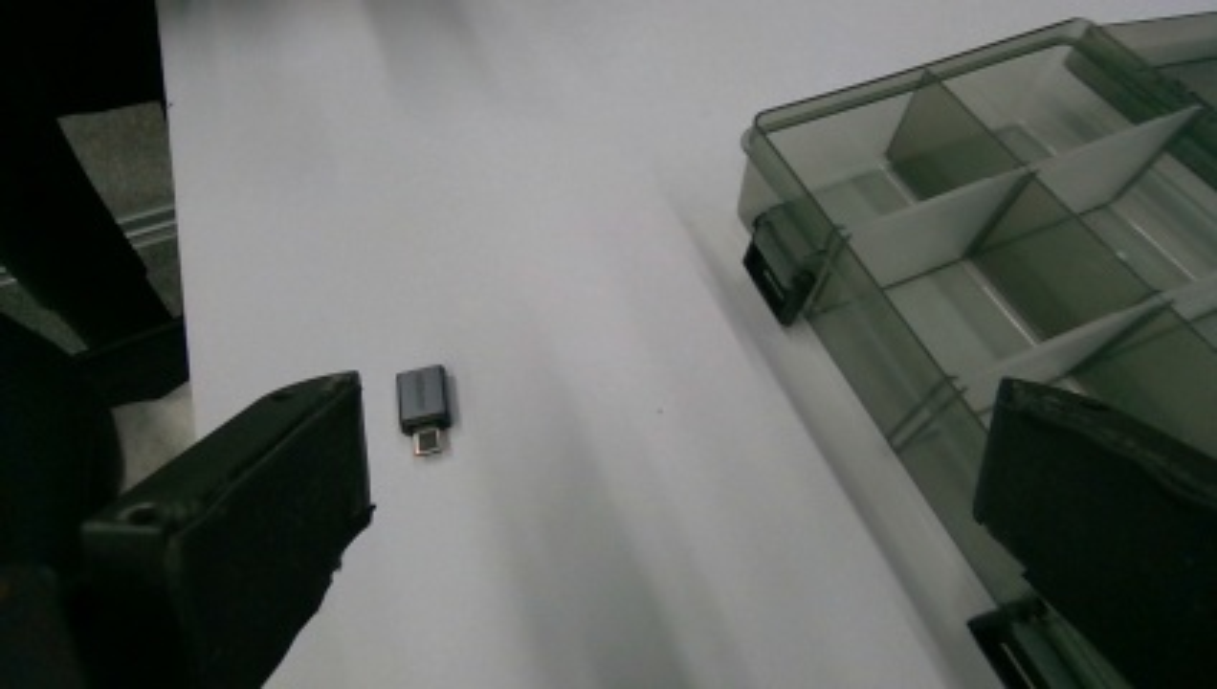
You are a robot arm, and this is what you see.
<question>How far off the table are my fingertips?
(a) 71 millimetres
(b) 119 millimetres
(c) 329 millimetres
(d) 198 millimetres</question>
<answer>a</answer>
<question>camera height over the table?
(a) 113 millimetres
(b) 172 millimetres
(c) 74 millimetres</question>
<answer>b</answer>
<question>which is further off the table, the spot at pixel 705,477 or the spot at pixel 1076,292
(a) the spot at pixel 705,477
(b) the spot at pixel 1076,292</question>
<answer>b</answer>
